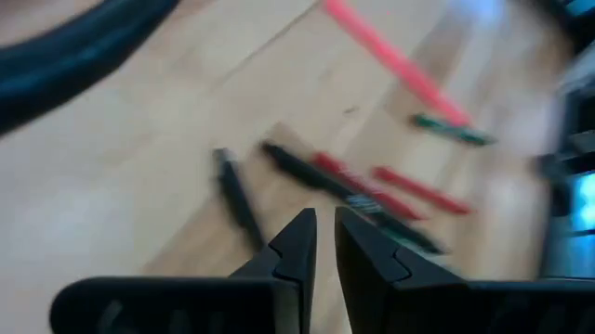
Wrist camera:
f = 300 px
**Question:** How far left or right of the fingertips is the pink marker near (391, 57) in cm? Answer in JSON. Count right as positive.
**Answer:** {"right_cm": 7.0}

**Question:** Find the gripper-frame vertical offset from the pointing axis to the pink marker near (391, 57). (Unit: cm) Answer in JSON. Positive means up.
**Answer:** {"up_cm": 5.9}

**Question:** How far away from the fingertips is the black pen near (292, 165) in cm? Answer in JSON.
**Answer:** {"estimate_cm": 7.6}

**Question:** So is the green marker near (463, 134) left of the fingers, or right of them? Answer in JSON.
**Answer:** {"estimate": "right"}

